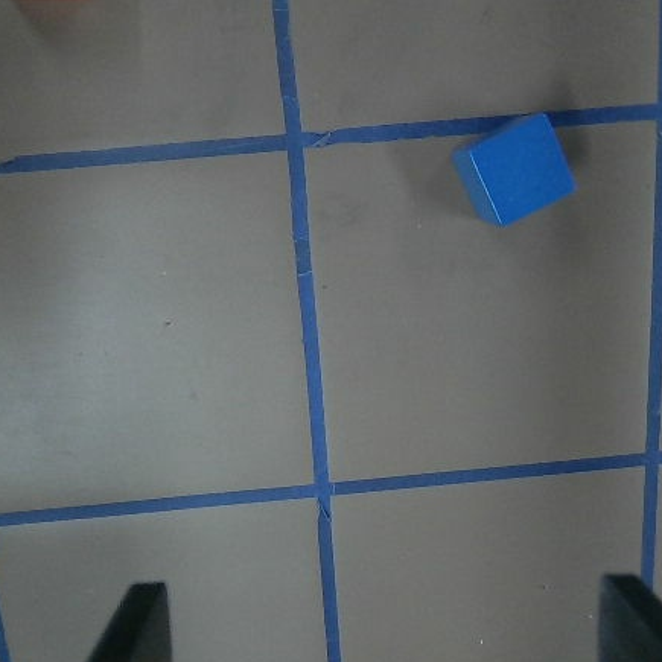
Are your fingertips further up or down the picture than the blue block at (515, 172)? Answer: down
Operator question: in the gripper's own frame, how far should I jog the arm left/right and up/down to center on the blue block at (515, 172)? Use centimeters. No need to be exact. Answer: 9 right; 13 up
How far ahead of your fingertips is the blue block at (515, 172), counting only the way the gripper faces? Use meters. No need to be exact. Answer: 0.26
